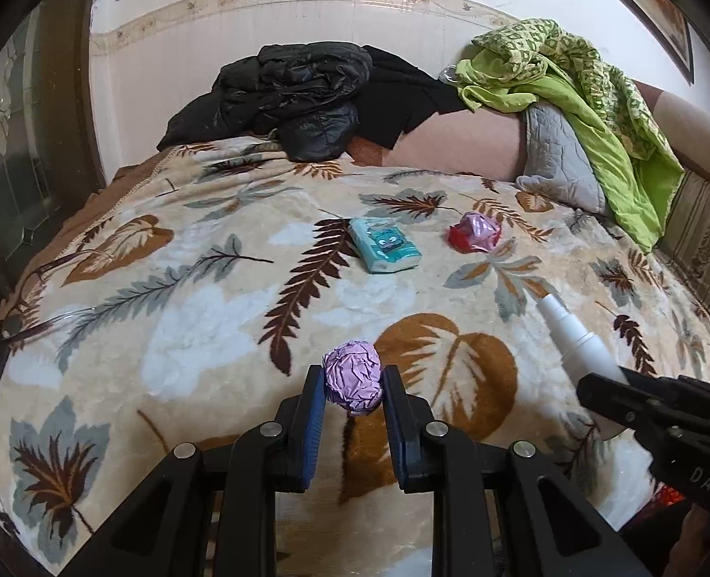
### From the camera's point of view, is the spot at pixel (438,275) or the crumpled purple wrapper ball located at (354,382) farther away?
the spot at pixel (438,275)

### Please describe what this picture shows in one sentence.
The picture shows black gripper jaws in front of a surface covered with a leaf-patterned blanket, on which small items lie, with dark garments and a green cloth piled at the back.

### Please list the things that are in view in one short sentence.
In view are black grippers, a purple foil ball, a teal packet, a red and pink wrapper, a white bottle, a leaf-patterned blanket, dark garments and a green cloth.

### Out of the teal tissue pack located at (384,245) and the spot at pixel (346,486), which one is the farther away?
the teal tissue pack located at (384,245)

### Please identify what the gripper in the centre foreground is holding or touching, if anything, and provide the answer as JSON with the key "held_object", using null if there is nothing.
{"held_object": "crumpled purple foil ball"}

